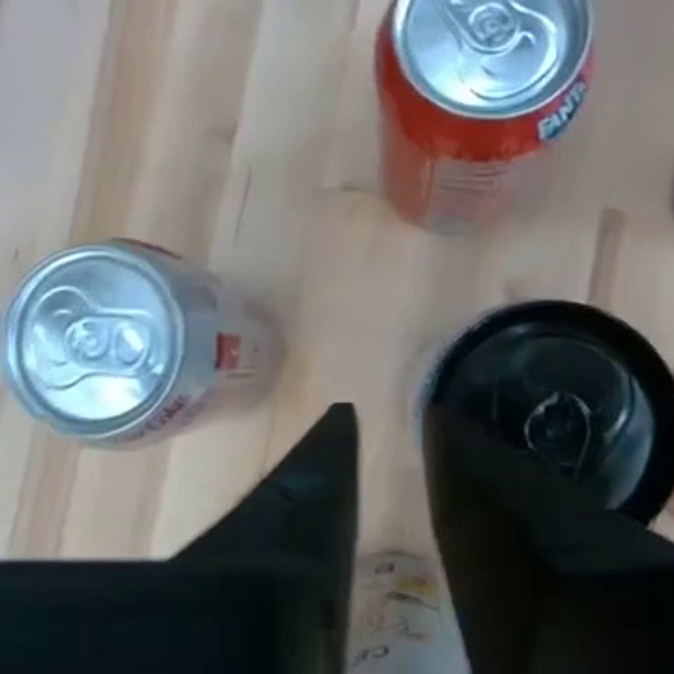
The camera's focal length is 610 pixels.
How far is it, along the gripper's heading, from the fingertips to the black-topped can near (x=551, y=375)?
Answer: ~2.1 centimeters
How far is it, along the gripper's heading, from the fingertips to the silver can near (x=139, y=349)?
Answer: ~6.2 centimeters
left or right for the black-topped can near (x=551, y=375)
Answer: Right
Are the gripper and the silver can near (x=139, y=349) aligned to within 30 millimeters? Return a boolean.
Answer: False
